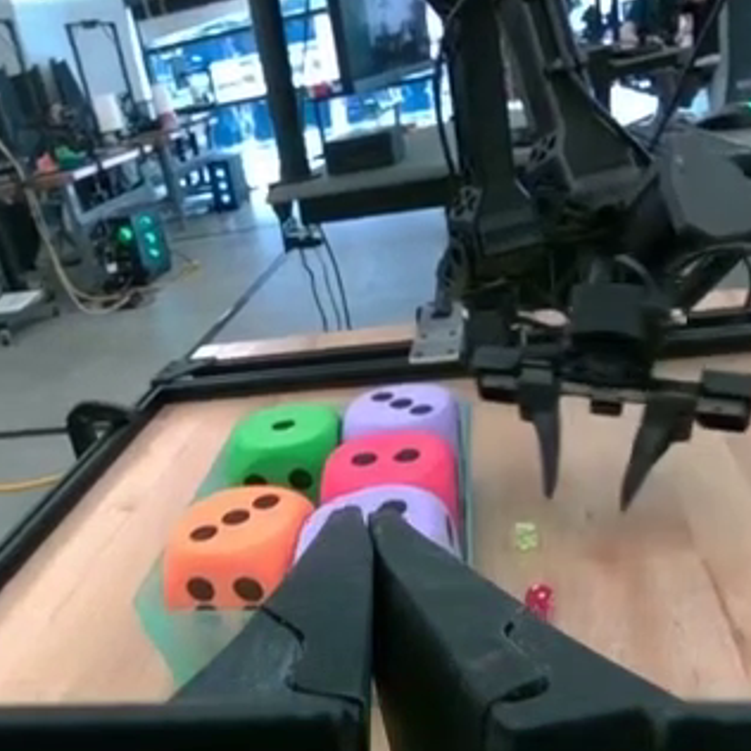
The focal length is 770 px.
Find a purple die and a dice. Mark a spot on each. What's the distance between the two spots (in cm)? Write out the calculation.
Purple die: pixel (400, 407), depth ≈ 55.9 cm
Dice: pixel (226, 562), depth ≈ 41.7 cm
Gap in the image plane ≈ 14.1 cm
Depth gap = 55.9 - 41.7 = 14.2 cm
Distance = √(gap in the image plane² + depth gap²) = √(14.1² + 14.2²) = 20.0 cm
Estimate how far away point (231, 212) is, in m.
6.082
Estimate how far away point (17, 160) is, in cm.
453.9
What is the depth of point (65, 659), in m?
0.496
